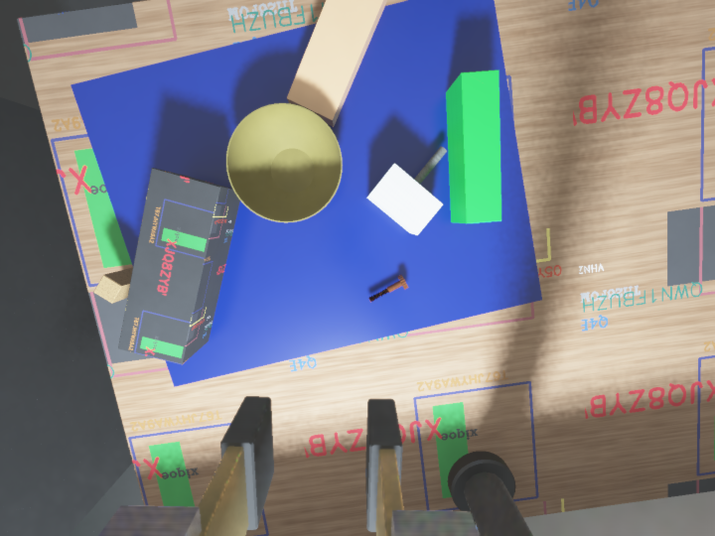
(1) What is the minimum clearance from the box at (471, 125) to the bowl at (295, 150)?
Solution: About 13.0cm
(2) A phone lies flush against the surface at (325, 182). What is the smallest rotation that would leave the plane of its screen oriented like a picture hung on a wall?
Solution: About 45 deg
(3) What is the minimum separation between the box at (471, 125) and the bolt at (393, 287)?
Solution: About 9.1cm
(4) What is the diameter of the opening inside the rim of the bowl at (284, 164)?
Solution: About 12.1cm
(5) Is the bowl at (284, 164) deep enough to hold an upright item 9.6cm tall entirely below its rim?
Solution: No
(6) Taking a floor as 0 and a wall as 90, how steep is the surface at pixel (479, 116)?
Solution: About 0 deg
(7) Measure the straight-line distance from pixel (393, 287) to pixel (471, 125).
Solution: About 20.3cm
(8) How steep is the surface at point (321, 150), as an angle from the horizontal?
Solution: About 44 deg
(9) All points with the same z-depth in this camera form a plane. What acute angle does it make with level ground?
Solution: About 9 deg
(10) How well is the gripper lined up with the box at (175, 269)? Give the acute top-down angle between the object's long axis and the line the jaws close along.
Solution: About 76 deg
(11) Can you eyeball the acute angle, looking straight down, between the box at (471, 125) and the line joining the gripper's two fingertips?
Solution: About 84 deg
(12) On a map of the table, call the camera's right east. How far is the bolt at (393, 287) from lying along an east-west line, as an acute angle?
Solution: About 29 deg
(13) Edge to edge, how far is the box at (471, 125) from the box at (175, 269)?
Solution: About 25.7cm
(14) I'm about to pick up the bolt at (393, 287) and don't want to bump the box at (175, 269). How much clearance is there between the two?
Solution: About 18.6cm
